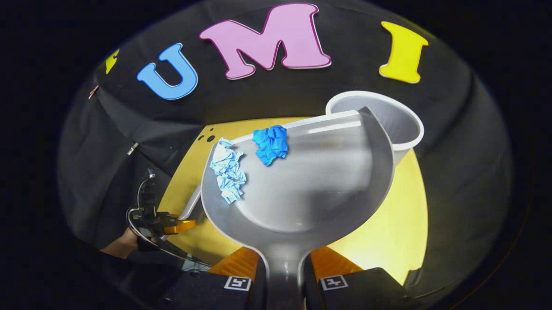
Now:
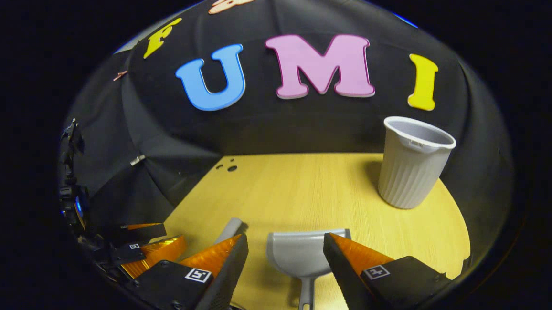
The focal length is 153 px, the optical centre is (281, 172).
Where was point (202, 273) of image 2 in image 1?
on the gripper
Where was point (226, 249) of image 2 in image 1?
moved
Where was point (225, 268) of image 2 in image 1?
on the gripper
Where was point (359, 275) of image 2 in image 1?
on the gripper
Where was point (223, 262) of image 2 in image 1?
on the gripper
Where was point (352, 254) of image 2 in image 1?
on the gripper
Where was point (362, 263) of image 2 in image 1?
on the gripper
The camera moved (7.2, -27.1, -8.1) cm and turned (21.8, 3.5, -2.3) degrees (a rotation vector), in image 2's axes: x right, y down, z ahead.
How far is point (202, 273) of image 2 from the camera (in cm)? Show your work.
Match in image 1: it moves with the camera, so can't triangulate
Depth by eye ~ 6.5 cm
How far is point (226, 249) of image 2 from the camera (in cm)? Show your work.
Match in image 1: it moved, so can't triangulate
Depth by eye ~ 10.8 cm
